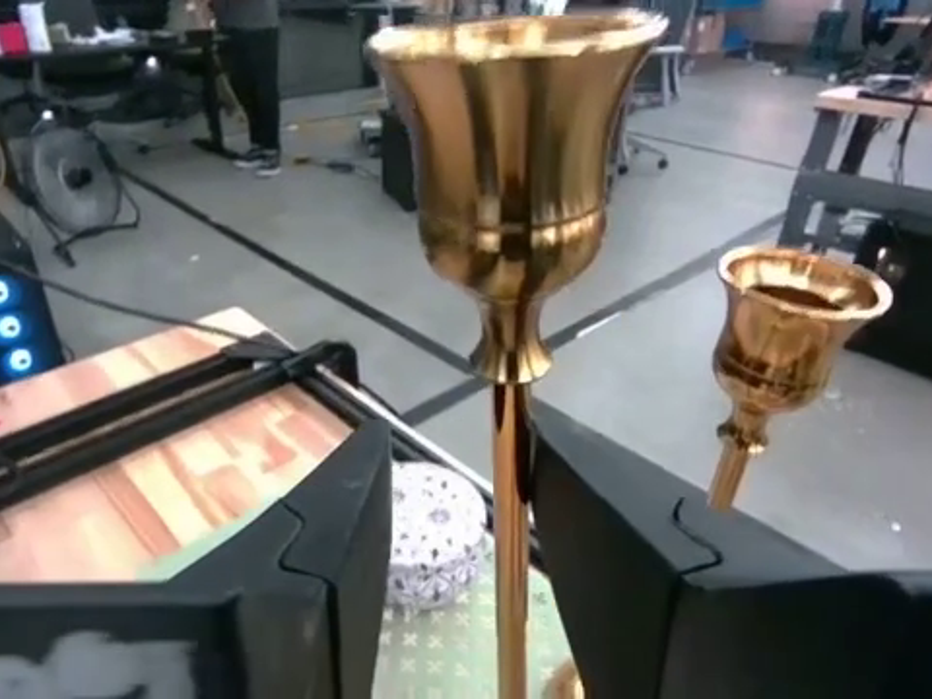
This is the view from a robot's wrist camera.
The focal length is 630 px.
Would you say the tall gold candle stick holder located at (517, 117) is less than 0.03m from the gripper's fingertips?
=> Nope.
